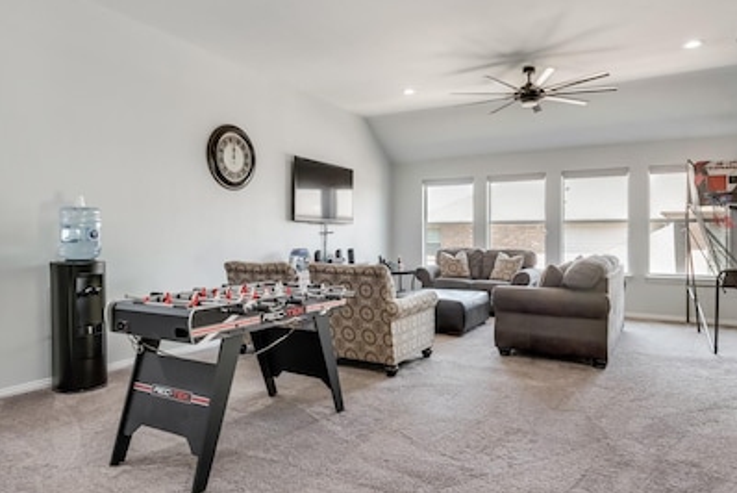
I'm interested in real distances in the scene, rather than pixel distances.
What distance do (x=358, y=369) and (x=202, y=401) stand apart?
201 cm

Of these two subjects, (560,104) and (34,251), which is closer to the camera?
(34,251)

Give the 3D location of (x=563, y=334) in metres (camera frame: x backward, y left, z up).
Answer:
(-4.19, -1.67, -0.75)

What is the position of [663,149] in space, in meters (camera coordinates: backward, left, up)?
(-6.52, -3.97, 1.31)

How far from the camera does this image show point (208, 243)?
482 cm

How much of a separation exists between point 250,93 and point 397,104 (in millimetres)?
2250

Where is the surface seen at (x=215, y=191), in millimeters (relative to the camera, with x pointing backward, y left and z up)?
(-4898, 1536, 555)

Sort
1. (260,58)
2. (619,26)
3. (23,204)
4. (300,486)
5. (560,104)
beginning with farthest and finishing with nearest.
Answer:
(560,104)
(260,58)
(619,26)
(23,204)
(300,486)

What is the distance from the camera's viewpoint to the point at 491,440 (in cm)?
266

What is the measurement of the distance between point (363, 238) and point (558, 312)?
386cm

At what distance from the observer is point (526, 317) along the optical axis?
435cm

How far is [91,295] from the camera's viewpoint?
3.45 meters

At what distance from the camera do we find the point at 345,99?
6438 millimetres

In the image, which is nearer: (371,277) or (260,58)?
(371,277)

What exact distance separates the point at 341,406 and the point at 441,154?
5690 millimetres

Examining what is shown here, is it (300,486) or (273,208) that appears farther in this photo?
(273,208)

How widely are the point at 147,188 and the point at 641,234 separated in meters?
6.18

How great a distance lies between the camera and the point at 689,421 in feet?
9.54

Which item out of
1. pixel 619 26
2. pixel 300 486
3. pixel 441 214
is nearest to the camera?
pixel 300 486

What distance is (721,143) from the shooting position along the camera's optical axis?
620cm

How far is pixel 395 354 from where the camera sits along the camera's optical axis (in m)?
3.86

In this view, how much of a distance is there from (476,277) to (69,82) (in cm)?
561

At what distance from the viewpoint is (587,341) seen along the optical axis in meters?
4.08
